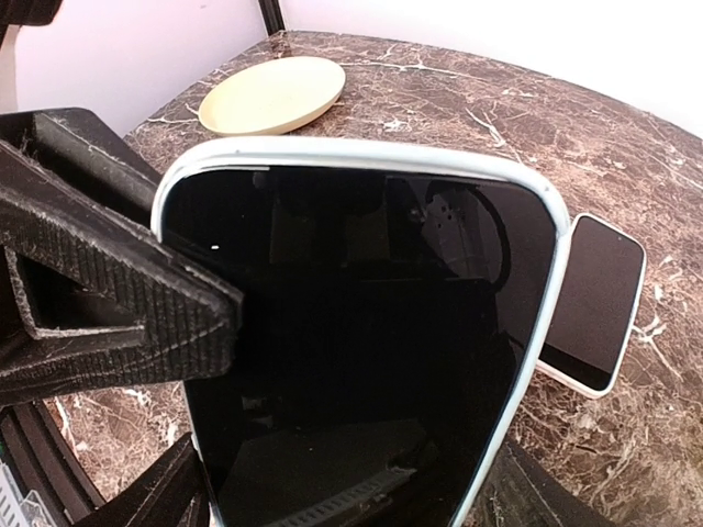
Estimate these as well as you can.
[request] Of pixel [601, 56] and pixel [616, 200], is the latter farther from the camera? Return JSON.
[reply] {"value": false}
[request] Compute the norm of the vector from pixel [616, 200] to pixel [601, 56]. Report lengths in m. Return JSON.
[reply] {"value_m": 0.281}
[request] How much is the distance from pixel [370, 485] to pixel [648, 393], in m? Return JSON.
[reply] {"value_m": 0.250}
